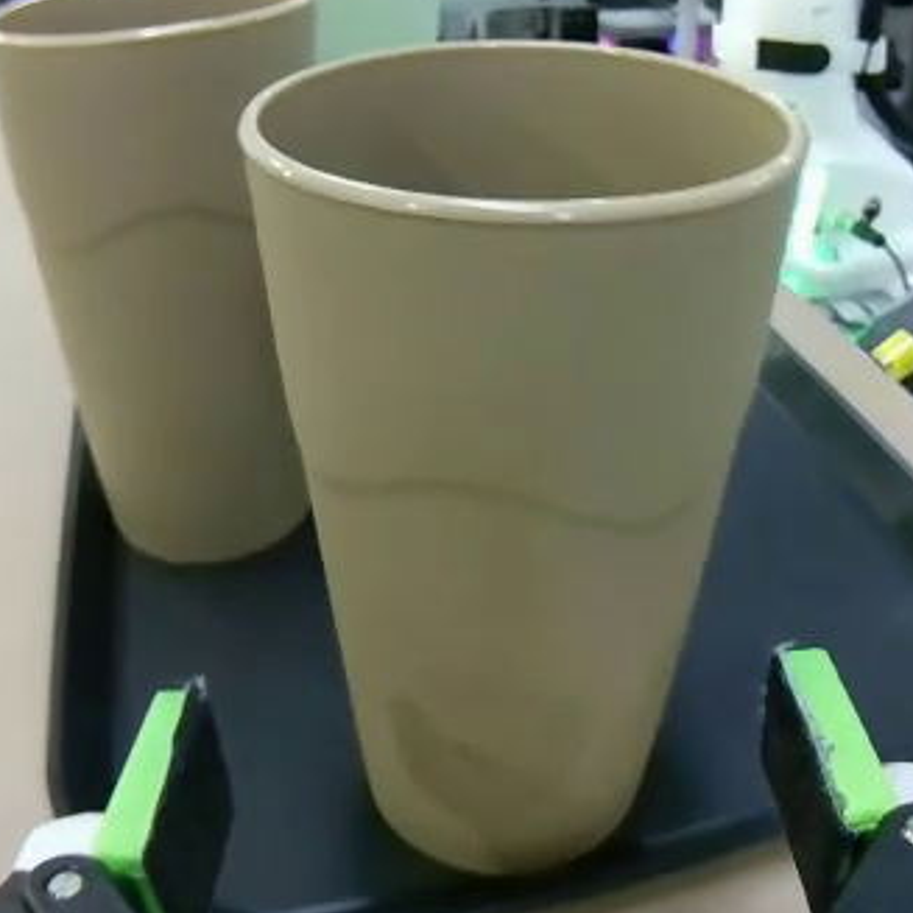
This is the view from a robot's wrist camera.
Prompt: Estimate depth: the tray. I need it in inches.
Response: approx. 11.3 inches

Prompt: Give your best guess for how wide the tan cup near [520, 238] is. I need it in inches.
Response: approx. 2.7 inches

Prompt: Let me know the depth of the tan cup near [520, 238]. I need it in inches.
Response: approx. 4.7 inches

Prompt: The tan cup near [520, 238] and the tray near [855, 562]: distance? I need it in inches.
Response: approx. 8.6 inches

